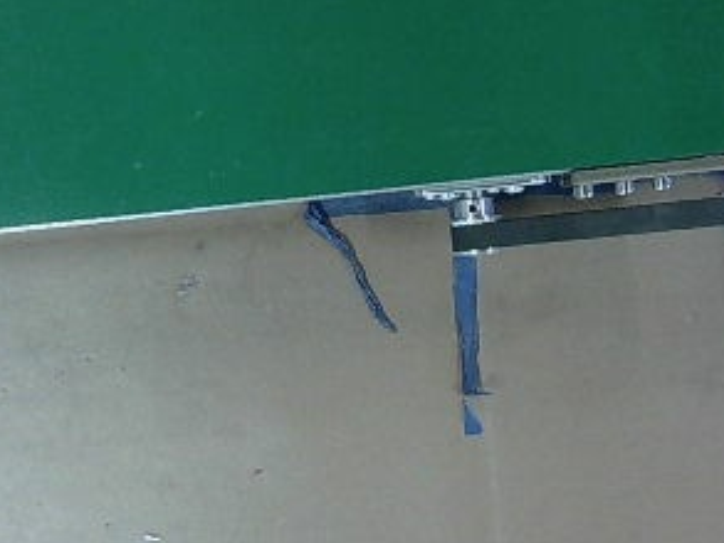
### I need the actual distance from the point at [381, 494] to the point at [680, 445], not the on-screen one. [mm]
128

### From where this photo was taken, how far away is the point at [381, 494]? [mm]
492

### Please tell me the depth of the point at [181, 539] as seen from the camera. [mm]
492

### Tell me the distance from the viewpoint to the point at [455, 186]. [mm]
415

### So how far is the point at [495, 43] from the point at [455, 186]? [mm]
54

